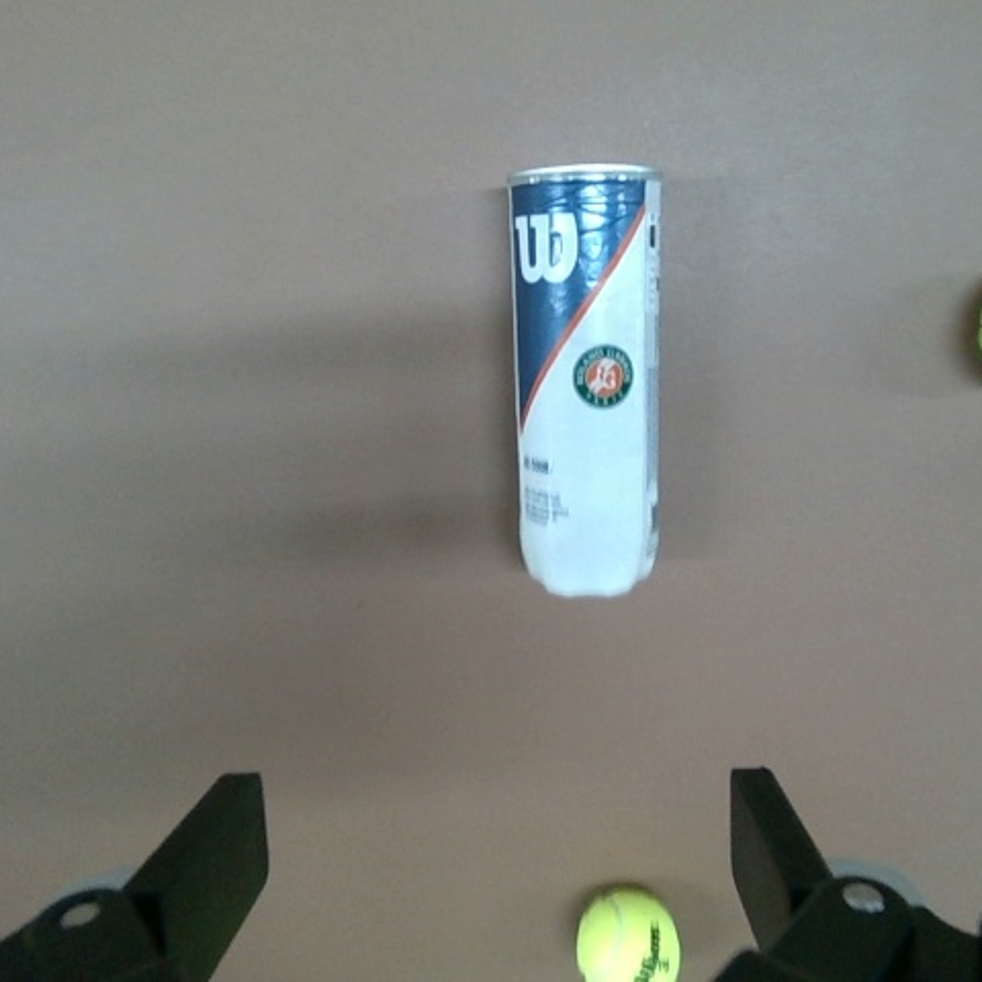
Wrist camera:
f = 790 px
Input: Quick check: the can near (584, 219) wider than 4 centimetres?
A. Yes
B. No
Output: A.
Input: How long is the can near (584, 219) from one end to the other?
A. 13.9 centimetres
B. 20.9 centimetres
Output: B.
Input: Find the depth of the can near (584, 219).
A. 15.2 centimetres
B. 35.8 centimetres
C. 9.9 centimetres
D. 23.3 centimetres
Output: B.
